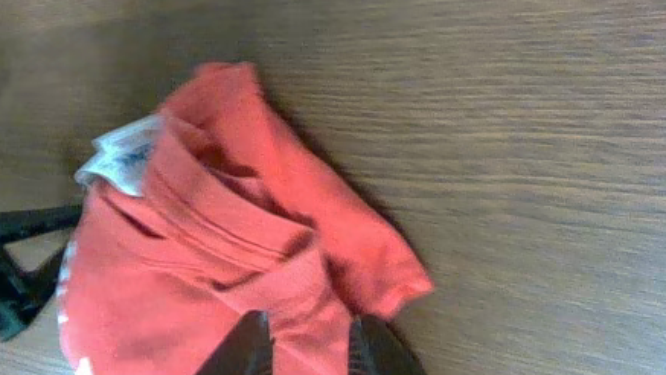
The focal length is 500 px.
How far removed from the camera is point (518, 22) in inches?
7.67

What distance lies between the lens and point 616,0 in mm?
180

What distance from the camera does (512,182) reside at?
0.205 m

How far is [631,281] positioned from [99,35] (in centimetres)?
30.9

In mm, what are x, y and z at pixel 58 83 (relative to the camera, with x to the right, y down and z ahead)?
(-187, -71, 321)

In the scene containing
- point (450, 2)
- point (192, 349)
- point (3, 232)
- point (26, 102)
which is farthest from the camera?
point (26, 102)

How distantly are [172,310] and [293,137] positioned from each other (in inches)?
3.92

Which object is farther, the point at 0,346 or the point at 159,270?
the point at 0,346

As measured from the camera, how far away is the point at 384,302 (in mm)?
230

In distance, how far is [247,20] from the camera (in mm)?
249

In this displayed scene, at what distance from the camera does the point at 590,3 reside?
0.183 meters

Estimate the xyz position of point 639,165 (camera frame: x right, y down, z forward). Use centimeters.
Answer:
(11.2, -0.8, 18.6)

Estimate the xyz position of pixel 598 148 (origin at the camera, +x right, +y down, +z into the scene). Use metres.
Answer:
(0.100, -0.015, 0.190)

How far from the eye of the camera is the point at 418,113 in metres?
0.218

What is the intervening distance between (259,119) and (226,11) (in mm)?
72

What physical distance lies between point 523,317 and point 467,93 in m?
0.096

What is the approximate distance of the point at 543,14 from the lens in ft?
0.625

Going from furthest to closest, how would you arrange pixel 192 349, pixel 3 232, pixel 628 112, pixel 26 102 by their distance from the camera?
pixel 26 102, pixel 3 232, pixel 192 349, pixel 628 112

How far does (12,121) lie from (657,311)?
0.402m

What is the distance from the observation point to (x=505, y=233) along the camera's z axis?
21.0 cm

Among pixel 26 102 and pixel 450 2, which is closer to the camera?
pixel 450 2

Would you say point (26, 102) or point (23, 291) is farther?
point (26, 102)

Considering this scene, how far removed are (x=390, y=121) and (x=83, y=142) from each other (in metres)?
0.214
